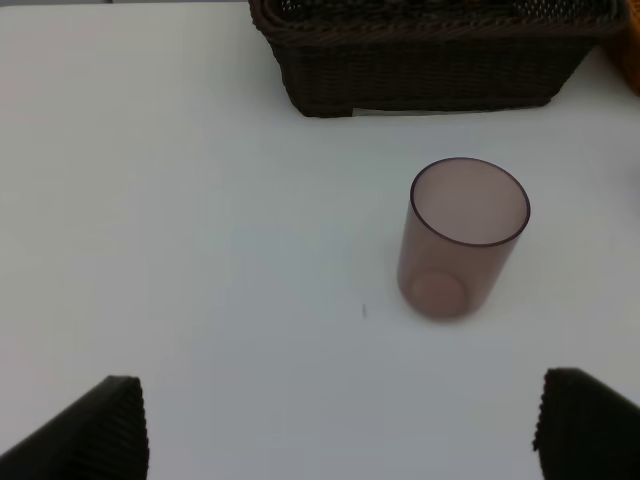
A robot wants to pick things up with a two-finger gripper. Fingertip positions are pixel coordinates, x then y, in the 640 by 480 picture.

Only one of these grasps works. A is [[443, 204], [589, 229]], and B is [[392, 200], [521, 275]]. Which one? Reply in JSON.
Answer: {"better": "B", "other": "finger_hits_object"}

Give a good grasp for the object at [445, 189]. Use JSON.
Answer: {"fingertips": [[388, 206], [533, 253]]}

